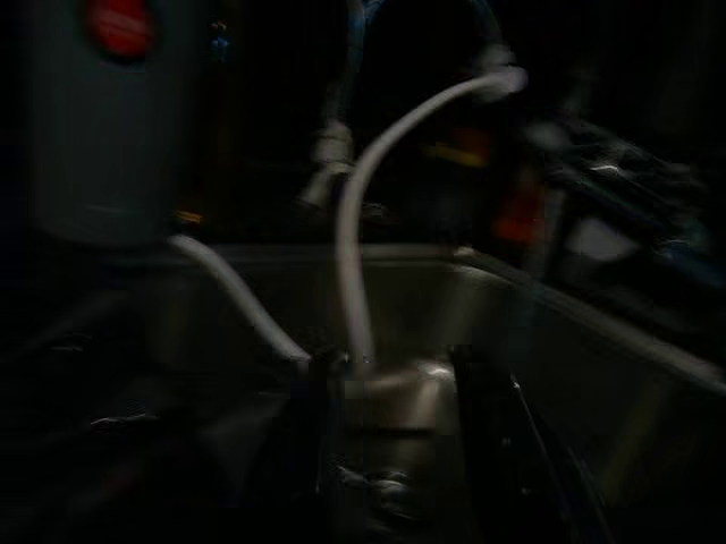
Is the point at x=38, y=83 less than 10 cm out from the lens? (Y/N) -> N
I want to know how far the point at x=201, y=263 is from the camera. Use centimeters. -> ~43.2 cm
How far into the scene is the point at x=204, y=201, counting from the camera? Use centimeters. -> ~45.9 cm
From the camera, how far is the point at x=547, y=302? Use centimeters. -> ~63.1 cm
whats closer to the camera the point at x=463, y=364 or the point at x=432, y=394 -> the point at x=463, y=364
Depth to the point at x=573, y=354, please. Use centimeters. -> ~60.6 cm
